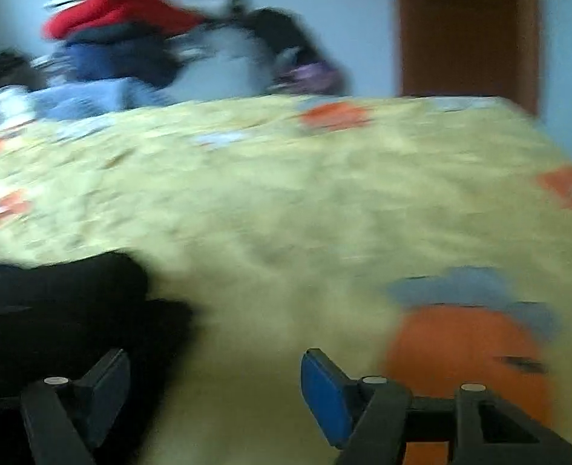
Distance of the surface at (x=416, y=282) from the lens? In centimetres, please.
26.0 cm

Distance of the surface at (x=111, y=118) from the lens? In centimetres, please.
69.8 cm

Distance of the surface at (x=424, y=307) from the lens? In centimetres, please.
24.1 cm

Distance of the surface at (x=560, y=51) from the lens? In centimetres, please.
104.1 cm

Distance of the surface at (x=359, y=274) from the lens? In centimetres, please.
27.2 cm

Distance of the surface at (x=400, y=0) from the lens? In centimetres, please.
209.3 cm

